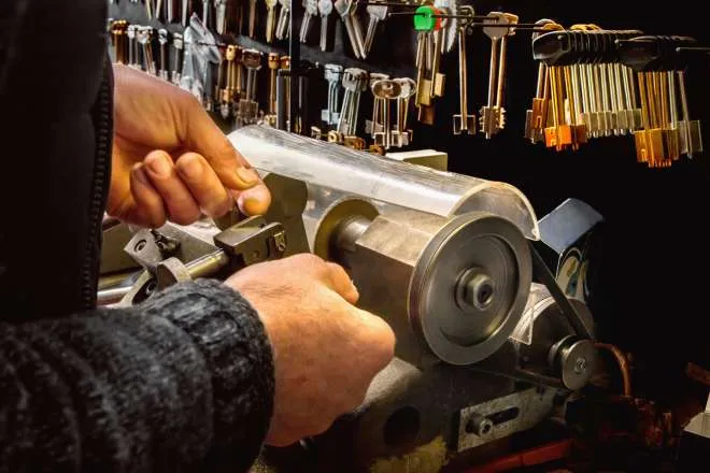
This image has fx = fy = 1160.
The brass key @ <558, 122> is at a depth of 0.977 m.
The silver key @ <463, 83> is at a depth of 1.146 m.
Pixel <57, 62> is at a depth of 0.470 m.
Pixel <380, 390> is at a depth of 0.676 m.
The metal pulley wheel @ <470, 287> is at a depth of 0.653 m.
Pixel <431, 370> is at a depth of 0.680 m.
